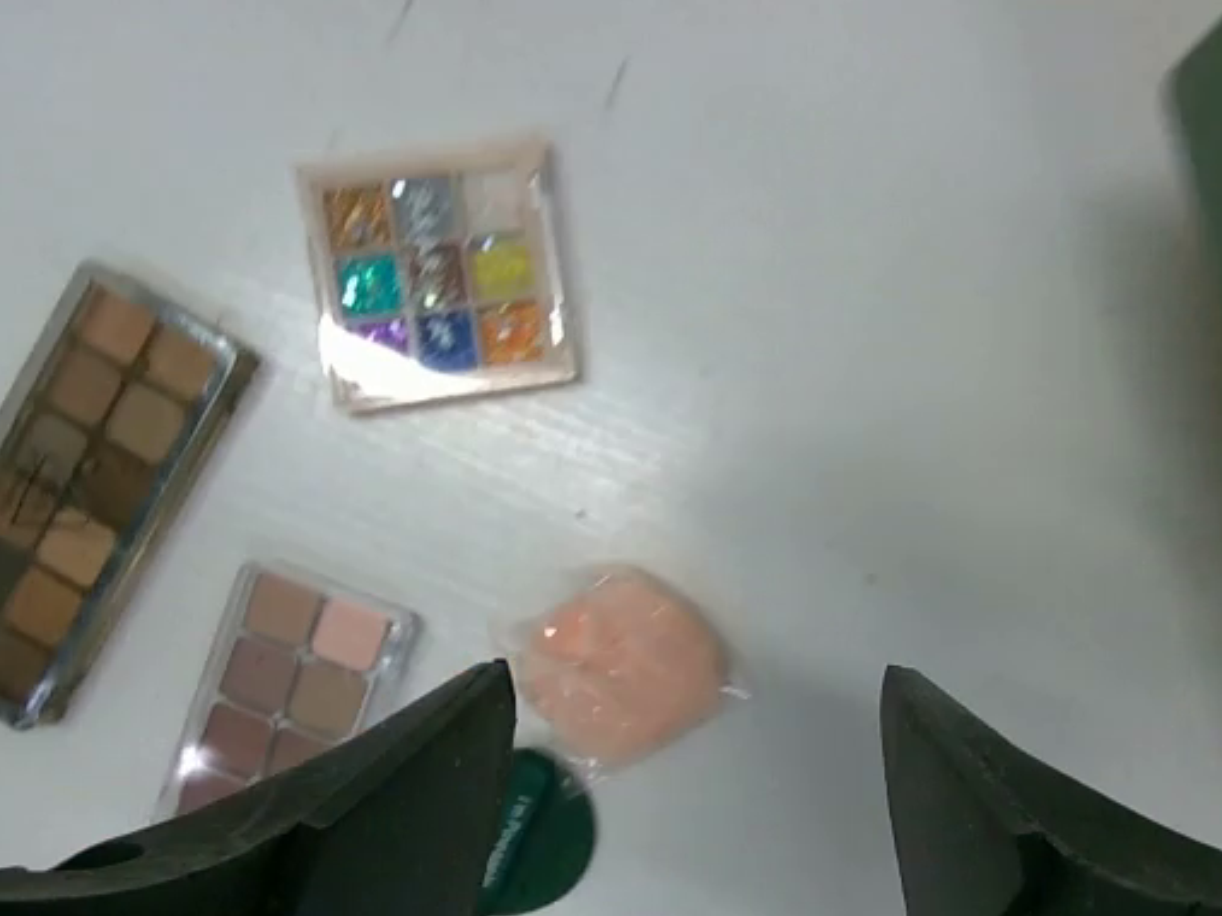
**distance from camera to the small multicolour palette at (432, 247)?**
27.2 cm

**What's the small multicolour palette at (432, 247)'s width?**
6.9 cm

